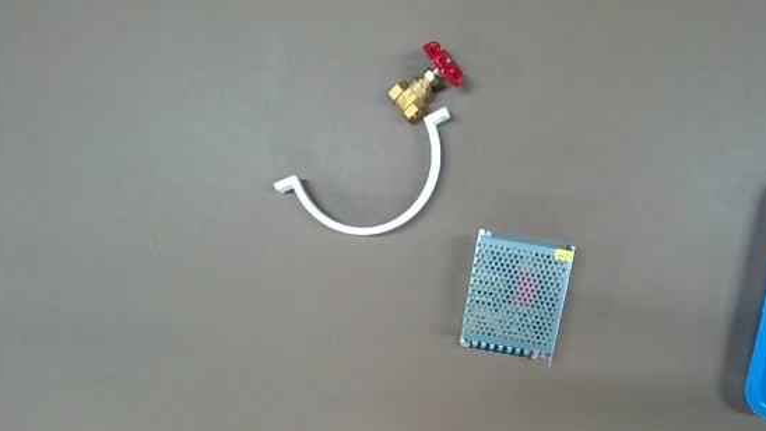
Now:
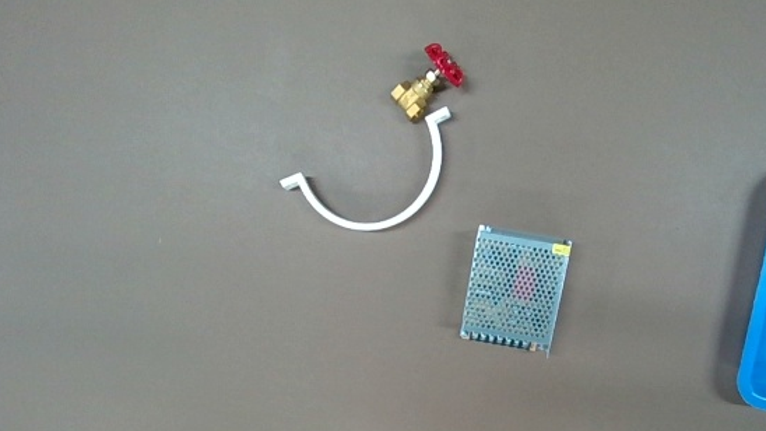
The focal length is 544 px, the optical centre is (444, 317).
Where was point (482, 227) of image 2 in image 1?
[483, 231]
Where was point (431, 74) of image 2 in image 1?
[429, 74]
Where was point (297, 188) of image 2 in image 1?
[291, 191]
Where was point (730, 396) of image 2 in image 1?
[738, 406]
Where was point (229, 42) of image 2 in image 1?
[221, 40]
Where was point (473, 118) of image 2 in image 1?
[472, 118]
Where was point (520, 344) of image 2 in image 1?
[522, 352]
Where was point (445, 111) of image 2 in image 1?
[444, 111]
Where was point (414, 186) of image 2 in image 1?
[412, 189]
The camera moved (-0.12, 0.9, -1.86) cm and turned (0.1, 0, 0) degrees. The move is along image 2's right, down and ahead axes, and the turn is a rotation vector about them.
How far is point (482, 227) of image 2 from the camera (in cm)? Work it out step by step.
Same point in image 1: (483, 231)
Lens distortion: small
With the camera's turn undone = (483, 231) rotated by (-0.1, 0, 0) degrees = (483, 232)
Parallax in y = 232 - 227 = 5 px, too small to triangulate
Estimated depth ≈ 58.9 cm
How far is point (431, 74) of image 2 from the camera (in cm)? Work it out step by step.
Same point in image 1: (429, 74)
Lens distortion: small
With the camera's turn undone = (429, 74) rotated by (-0.1, 0, 0) degrees = (429, 75)
Parallax in x = 429 - 431 = -2 px, too small to triangulate
Estimated depth ≈ 55.6 cm
